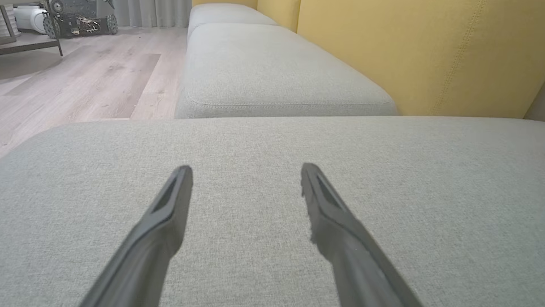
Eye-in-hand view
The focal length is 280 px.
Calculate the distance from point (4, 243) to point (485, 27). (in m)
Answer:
0.854 m
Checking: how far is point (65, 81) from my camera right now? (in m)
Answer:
1.509 m
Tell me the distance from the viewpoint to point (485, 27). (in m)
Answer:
0.597 m
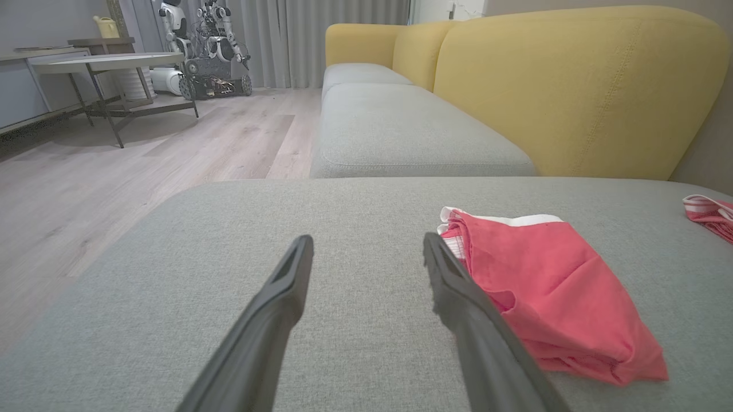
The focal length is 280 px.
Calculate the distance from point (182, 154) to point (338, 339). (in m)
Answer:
1.702 m
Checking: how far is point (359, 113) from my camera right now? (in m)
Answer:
0.909 m
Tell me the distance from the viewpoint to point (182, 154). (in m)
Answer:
1.527 m
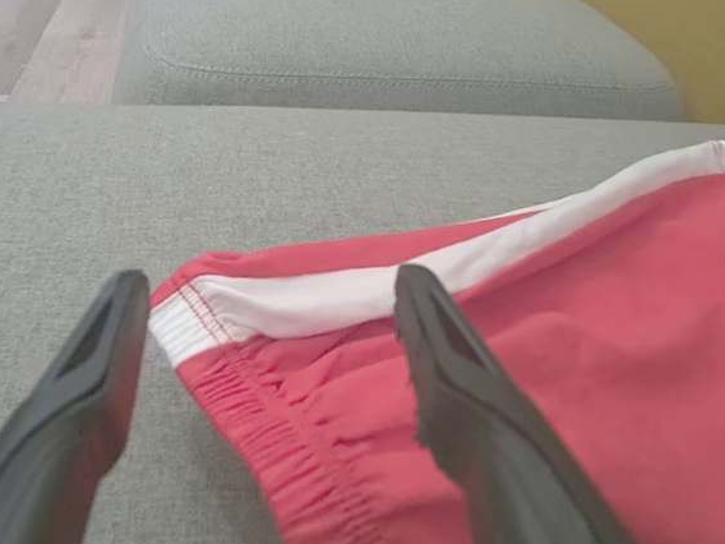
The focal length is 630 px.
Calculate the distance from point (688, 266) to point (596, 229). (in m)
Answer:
0.041 m
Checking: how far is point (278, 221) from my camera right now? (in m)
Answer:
0.281 m
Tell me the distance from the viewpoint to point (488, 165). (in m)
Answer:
0.355 m
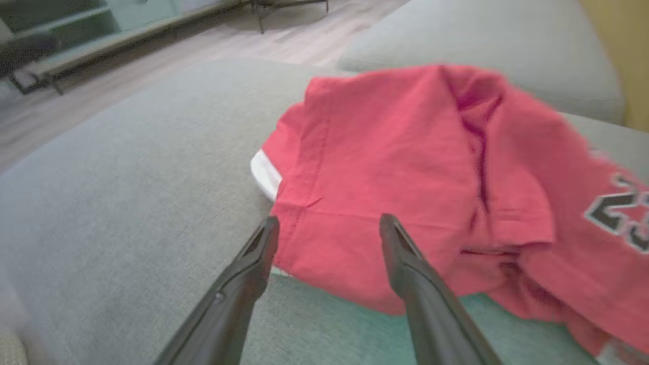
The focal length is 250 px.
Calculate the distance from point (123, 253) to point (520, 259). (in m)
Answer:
0.283 m
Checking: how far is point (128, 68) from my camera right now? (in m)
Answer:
1.631 m
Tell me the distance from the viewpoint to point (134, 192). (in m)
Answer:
0.248 m
